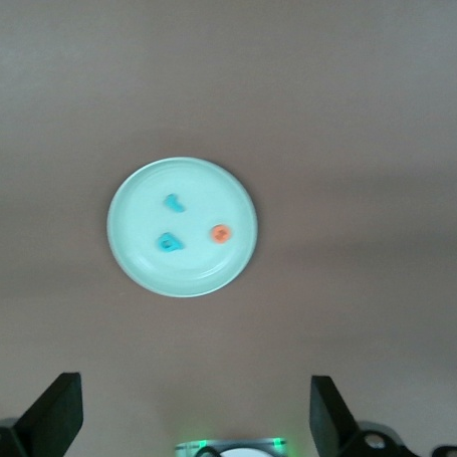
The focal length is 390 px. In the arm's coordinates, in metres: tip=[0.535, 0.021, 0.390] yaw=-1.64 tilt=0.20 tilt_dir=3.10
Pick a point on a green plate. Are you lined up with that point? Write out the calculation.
Green plate: pixel (181, 218)
Going straight down, the gripper lands at: (212, 197)
Error right in the picture ≈ -0.045 m
Error up in the picture ≈ -0.030 m
Picture right, in the arm's axes = (cos(yaw), sin(yaw)) = (cos(-1.64), sin(-1.64)) = (-0.069, -0.998)
Picture up, in the arm's axes = (-sin(yaw), cos(yaw)) = (0.998, -0.069)
Move = error right · picture right + error up · picture up = -0.045 · (-0.069, -0.998) + (-0.030) · (0.998, -0.069) = (-0.027, 0.047) m
New position = tip + move = (0.535, 0.021) + (-0.027, 0.047) = (0.508, 0.068) m
Length of the move = √((-0.027)² + 0.047²) = 0.054 m
Lined up (within 0.02 m)? 0.054 ≥ 0.02, so no
